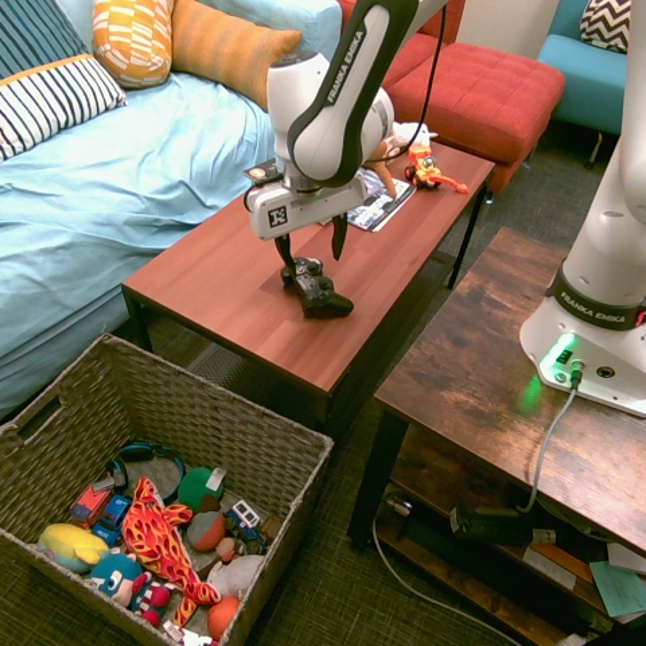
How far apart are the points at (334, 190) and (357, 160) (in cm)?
20.7
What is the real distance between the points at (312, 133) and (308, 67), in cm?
12.0
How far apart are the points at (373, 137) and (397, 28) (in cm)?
14.7
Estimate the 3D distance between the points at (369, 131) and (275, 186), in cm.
19.7
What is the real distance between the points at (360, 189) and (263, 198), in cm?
17.1
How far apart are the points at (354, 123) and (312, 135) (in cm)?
5.3
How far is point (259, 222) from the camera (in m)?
0.809
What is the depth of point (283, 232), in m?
0.842
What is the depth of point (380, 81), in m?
0.579
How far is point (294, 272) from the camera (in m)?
0.910
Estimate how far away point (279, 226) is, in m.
0.831
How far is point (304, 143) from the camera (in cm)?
63.9
